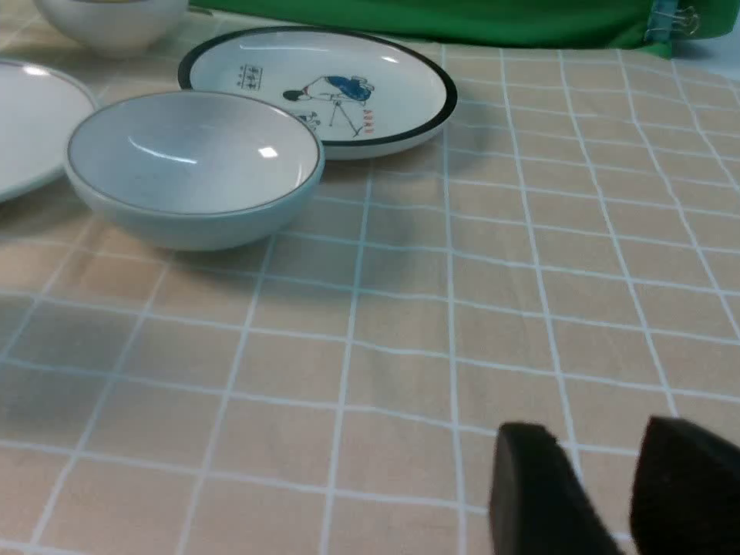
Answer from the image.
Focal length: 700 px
Question: How far off is the bowl at (194,150) from whoever took this picture? Tell me briefly.
Answer: About 16.0 in.

Question: How far do you reckon pixel (375,415) is from the bowl at (194,150)? Tell me briefly.
Answer: ~8.1 in

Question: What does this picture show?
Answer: Several bowls and plates sit on a beige tablecloth with a white grid pattern, with green fabric along the back and dark gripper fingers at the lower right.

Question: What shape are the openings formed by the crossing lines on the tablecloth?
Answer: Roughly square

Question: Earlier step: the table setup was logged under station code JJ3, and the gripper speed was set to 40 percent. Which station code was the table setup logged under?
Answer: JJ3

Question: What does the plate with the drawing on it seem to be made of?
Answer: It seems to be made of glazed ceramic.

Question: Between pixel (375,415) and pixel (369,243), what's closest to the camera? Tell me briefly.
Answer: Pixel (375,415), it seems.

